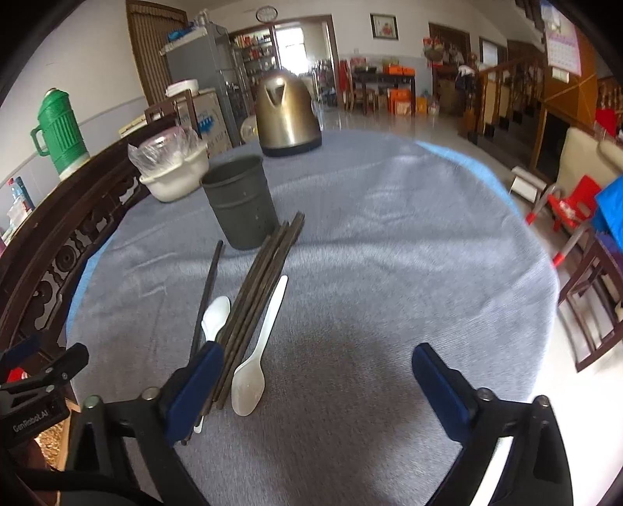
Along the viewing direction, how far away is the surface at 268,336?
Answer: ~0.218 m
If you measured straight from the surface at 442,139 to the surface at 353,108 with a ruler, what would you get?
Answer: ~2.012 m
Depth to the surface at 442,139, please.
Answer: ~2.218 m
